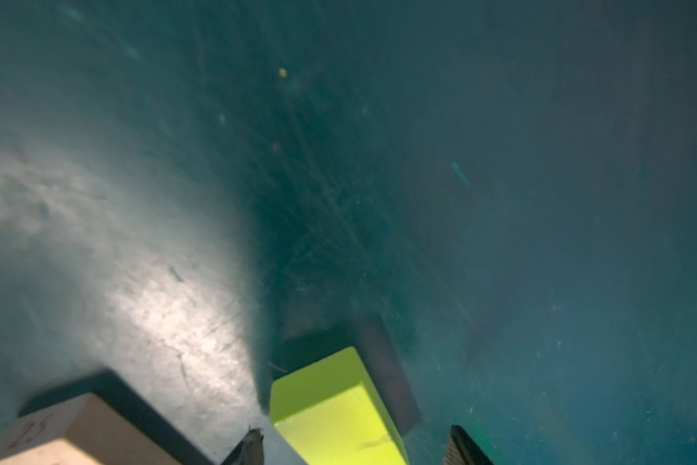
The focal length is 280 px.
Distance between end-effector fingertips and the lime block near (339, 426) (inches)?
Around 0.6 inches to the lime block near (339, 426).
